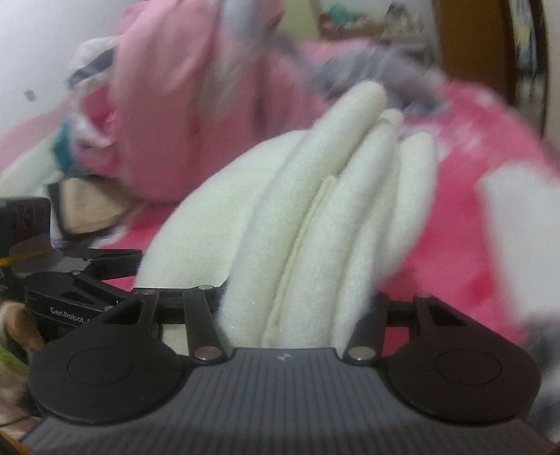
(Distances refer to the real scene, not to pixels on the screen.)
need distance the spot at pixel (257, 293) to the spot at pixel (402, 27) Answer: 2.190 m
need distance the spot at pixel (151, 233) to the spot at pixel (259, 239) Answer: 0.586 m
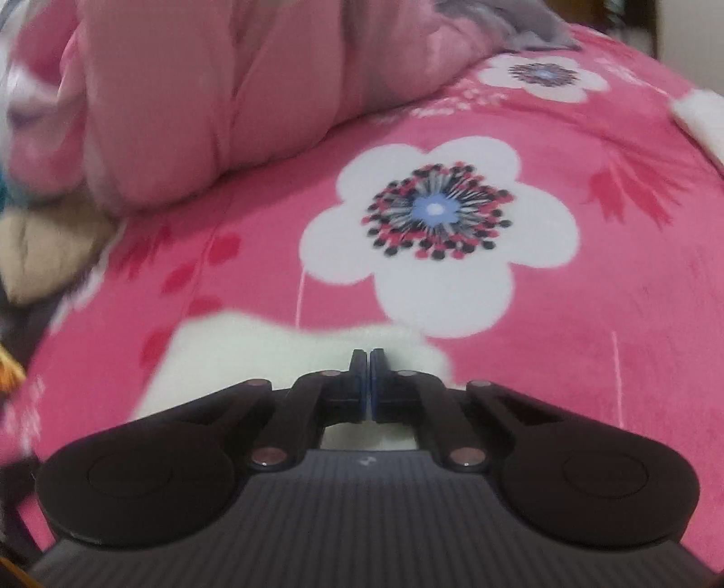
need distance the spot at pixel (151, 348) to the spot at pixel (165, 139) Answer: 0.226 m
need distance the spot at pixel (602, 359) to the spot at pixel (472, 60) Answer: 0.510 m
